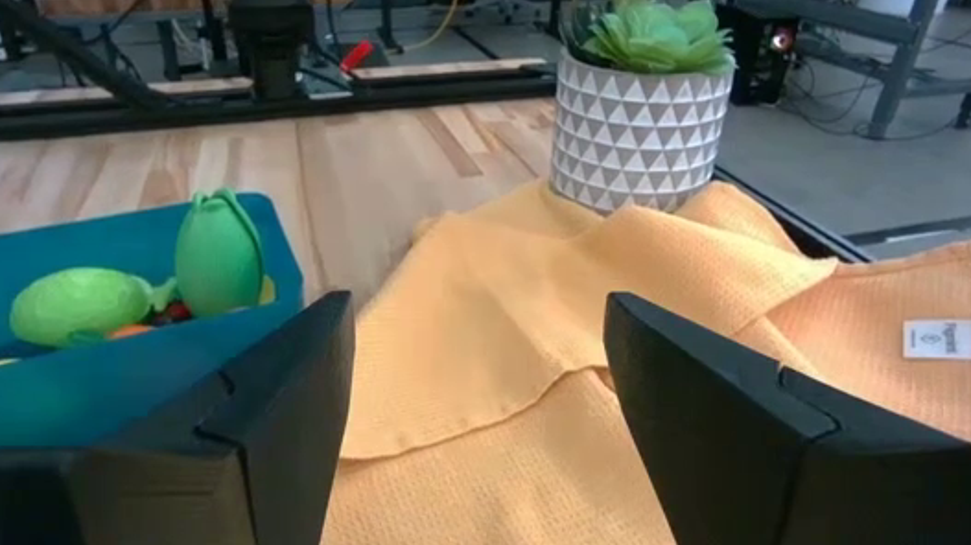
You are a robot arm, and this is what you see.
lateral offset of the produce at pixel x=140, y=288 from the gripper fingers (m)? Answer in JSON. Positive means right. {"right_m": -0.177}
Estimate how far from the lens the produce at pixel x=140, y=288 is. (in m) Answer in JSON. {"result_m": 0.332}
